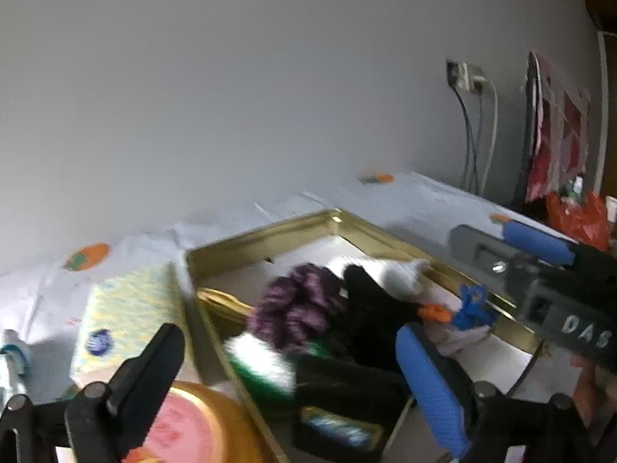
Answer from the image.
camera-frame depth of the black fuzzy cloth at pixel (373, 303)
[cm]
20.7 centimeters.
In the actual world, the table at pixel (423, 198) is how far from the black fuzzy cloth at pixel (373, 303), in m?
0.413 meters.
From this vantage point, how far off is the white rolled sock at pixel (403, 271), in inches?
9.8 inches.
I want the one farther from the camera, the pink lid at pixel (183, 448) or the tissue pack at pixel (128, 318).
The tissue pack.
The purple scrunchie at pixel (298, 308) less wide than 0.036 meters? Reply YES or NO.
NO.
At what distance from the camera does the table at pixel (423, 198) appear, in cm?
54.4 centimeters.
